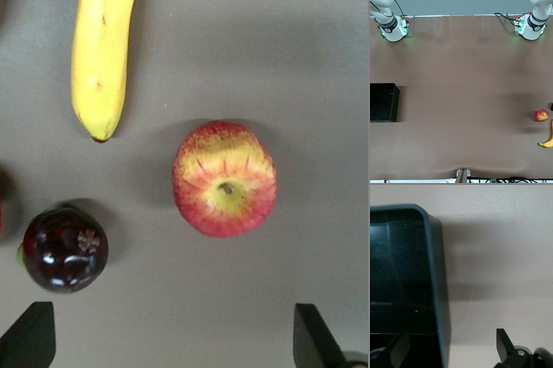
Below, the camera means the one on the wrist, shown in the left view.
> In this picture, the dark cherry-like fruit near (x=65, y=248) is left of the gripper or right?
Left, judging by the image.
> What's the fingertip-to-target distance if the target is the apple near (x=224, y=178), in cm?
About 10.5 cm from the apple near (x=224, y=178).
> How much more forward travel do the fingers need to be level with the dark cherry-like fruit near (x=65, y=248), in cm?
Around 11.0 cm forward.
